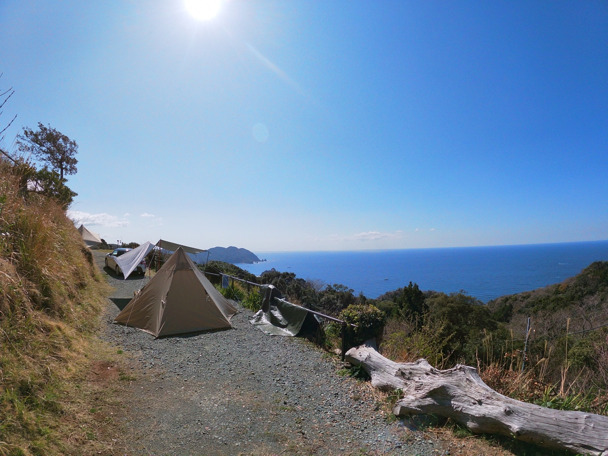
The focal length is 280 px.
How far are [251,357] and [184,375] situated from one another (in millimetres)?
1434

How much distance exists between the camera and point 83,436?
281 centimetres

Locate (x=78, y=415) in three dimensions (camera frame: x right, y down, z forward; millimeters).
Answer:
(-2442, 2035, 3059)

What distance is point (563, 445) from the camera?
267 centimetres

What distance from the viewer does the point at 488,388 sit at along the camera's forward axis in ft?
11.2

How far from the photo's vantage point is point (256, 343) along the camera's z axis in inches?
264

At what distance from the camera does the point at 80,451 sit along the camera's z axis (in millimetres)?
2617

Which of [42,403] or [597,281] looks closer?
[42,403]

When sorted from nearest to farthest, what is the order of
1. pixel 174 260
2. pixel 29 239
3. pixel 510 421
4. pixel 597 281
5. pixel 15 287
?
pixel 510 421, pixel 15 287, pixel 29 239, pixel 174 260, pixel 597 281

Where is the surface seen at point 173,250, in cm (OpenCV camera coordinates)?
(-539, 91, 1167)

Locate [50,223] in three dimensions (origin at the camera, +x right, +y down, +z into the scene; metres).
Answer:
(-4.97, -0.08, 5.54)

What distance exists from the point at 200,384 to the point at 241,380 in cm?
67

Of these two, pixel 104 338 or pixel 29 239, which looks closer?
pixel 29 239

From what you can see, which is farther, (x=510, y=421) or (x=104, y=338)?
(x=104, y=338)

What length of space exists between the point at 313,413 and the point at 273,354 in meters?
2.35

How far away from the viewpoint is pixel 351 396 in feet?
14.4

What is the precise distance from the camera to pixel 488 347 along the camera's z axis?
4.56 m

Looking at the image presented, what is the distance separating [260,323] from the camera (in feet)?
27.1

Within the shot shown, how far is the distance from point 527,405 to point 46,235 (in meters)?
7.49

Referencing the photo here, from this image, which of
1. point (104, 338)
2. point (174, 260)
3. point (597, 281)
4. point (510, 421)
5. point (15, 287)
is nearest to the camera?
point (510, 421)

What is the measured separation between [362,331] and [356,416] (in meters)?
1.88

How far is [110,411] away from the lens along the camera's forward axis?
3387 mm

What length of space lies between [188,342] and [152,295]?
6.29 ft
